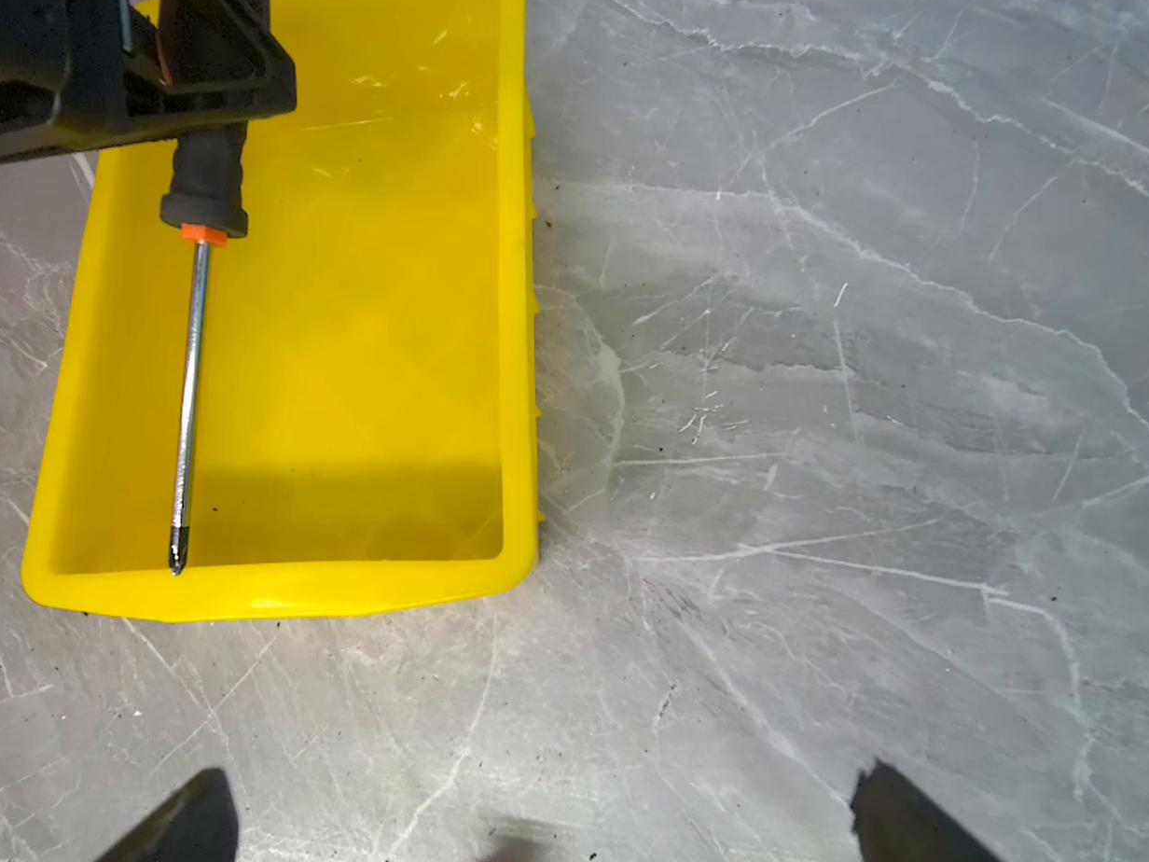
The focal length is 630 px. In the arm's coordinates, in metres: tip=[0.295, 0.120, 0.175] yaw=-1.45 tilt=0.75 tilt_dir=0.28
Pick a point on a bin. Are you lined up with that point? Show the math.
Bin: pixel (281, 591)
Where the gripper would land if it went straight down: (611, 706)
Offset right in the picture ≈ -0.101 m
Offset up in the picture ≈ 0.036 m
Picture right, in the arm's axes = (cos(yaw), sin(yaw)) = (cos(-1.45), sin(-1.45)) = (0.121, -0.993)
Picture up, in the arm's axes = (-sin(yaw), cos(yaw)) = (0.993, 0.121)
Move = offset right × picture right + offset up × picture up = -0.101 × (0.121, -0.993) + 0.036 × (0.993, 0.121) = (0.024, 0.105) m
New position = tip + move = (0.295, 0.120) + (0.024, 0.105) = (0.319, 0.225) m
Length of the move = √(0.024² + 0.105²) = 0.108 m
Lined up (within 0.02 m)? 0.108 ≥ 0.02, so no
